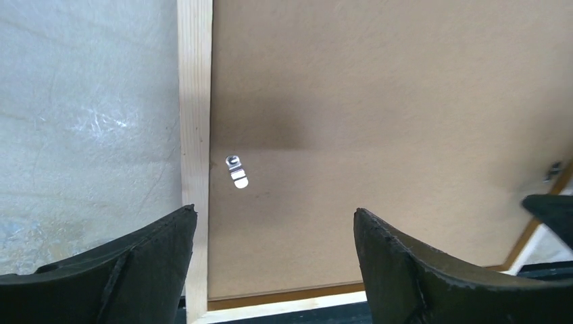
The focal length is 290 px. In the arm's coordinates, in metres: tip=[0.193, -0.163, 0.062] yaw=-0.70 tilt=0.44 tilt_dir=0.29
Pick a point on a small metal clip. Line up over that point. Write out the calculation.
Small metal clip: pixel (233, 162)
Spot straight below the gripper: (259, 167)
Error right in the picture ≈ -0.017 m
Error up in the picture ≈ 0.006 m
Picture right, in the arm's axes = (cos(yaw), sin(yaw)) = (cos(-0.70), sin(-0.70)) = (0.765, -0.644)
Picture up, in the arm's axes = (-sin(yaw), cos(yaw)) = (0.644, 0.765)
Move = error right × picture right + error up × picture up = -0.017 × (0.765, -0.644) + 0.006 × (0.644, 0.765) = (-0.009, 0.016) m
Target = tip + move = (0.193, -0.163) + (-0.009, 0.016) = (0.184, -0.147) m
Length of the move = √((-0.009)² + 0.016²) = 0.018 m
Lined up to begin with (within 0.02 m)? 0.018 < 0.02, so yes
